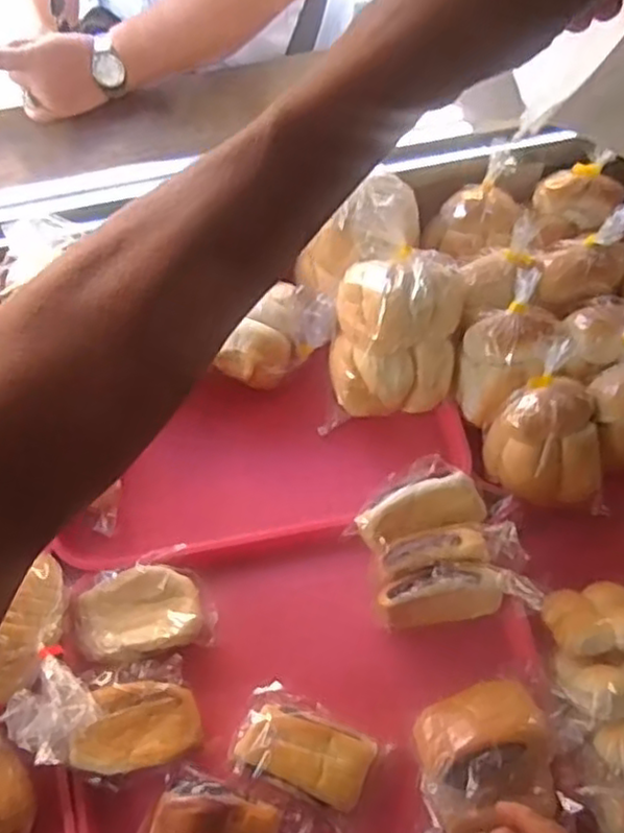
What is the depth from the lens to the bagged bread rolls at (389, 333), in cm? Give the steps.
Opposite edges: (410, 250), (409, 414)
True size across the line of sight ≈ 15.4 cm
Apparent size = √((410 - 409)² + (414 - 250)²) = 164 px
Focal length ≈ 710 px
Depth = focal length · true size / apparent size = 710 · 15.4 / 164 = 66.7 cm
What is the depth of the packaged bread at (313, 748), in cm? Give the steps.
Opposite edges: (242, 721), (369, 776)
True size across the line of sight ≈ 11.9 cm
Apparent size = √((369 - 242)² + (776 - 721)²) = 138 px
Depth = focal length · true size / apparent size = 710 · 11.9 / 138 = 61.2 cm
